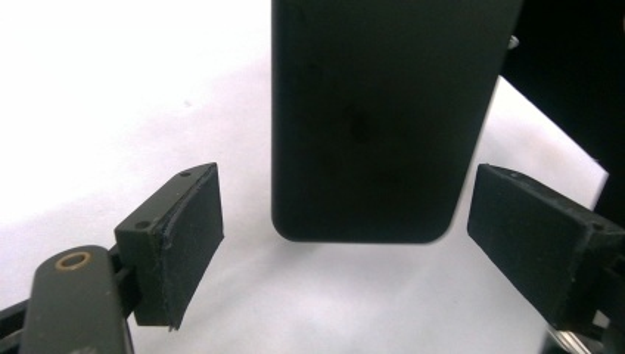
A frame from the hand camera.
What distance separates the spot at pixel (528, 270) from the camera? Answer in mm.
The spot at pixel (528, 270) sits about 77 millimetres away.
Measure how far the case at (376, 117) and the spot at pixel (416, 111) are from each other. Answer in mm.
My estimate is 14 millimetres.
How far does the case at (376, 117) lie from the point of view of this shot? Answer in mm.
Somewhere near 111 millimetres.
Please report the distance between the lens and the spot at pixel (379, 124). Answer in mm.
About 112 millimetres.
